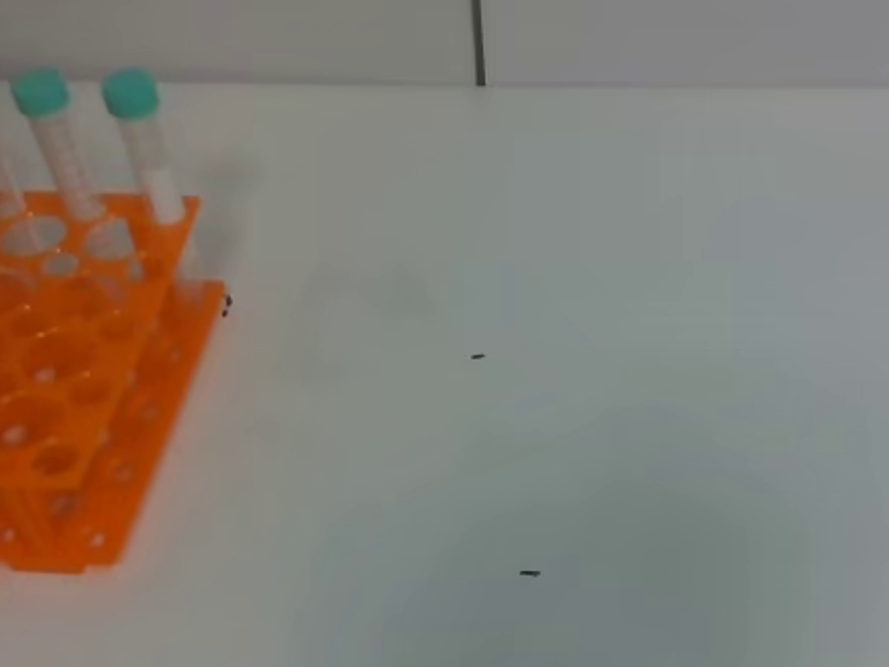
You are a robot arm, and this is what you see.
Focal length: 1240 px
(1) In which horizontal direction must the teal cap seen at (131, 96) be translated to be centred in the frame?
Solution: right
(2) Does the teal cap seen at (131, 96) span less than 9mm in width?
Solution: no
